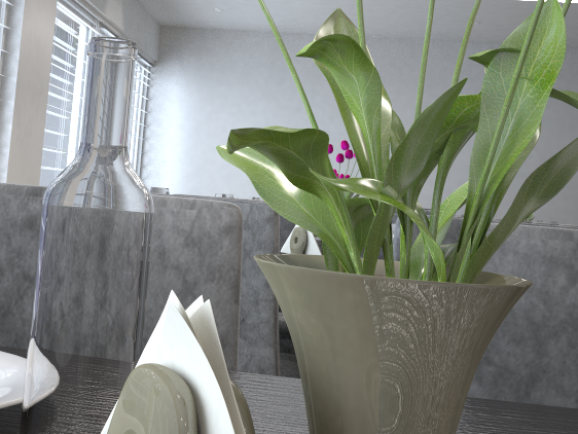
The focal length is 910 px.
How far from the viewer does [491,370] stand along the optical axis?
85cm

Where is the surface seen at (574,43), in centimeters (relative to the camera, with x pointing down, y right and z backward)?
(-169, 276, -898)

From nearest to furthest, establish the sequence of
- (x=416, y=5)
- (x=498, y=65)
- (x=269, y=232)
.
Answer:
1. (x=498, y=65)
2. (x=269, y=232)
3. (x=416, y=5)

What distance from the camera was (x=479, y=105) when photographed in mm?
286

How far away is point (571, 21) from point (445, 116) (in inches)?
324

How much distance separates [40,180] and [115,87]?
6.12m

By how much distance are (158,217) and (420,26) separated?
801 centimetres

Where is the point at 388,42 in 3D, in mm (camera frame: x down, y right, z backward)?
(-1777, 1016, -9285)

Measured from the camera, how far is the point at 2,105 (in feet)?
16.8

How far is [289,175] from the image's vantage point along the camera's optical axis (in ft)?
0.97

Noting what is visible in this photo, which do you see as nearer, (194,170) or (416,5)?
(416,5)

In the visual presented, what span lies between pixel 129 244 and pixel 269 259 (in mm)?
110

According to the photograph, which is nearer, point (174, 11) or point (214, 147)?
point (174, 11)

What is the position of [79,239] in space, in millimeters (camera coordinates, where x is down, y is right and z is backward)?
(10, -91, -394)

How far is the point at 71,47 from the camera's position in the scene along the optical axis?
672 centimetres

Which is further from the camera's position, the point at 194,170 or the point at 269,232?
the point at 194,170

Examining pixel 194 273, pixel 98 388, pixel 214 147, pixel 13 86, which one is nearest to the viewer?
pixel 98 388

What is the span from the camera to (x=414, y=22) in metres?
8.40

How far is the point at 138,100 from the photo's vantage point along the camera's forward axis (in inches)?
368

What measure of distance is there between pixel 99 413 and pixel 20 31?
507 centimetres

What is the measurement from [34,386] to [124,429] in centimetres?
12

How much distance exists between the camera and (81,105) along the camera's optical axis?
23.5 feet

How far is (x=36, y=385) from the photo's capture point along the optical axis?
0.40m
